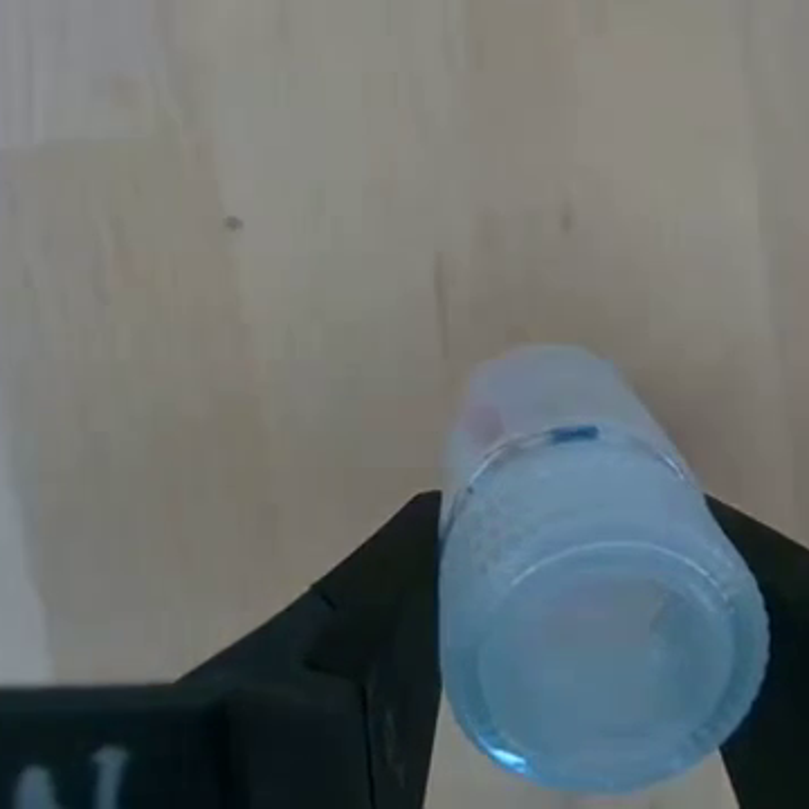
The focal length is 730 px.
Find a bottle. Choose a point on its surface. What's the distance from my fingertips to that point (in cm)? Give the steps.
Where the fingertips would meet: at (576, 522), depth ≈ 10.9 cm
Bottle: at (603, 607), depth ≈ 7.0 cm
Forward = object depth − fingertip depth = 7.0 − 10.9 = -3.9 cm
Right of the fingertips ≈ -0.1 cm
Down from the fingertips ≈ 0.2 cm
Distance = √(forward² + right² + down²) = √((-3.9)² + (-0.1)² + 0.2²) = 3.9 cm
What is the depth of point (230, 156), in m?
0.13
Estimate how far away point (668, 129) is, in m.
0.13
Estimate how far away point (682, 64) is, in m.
0.13
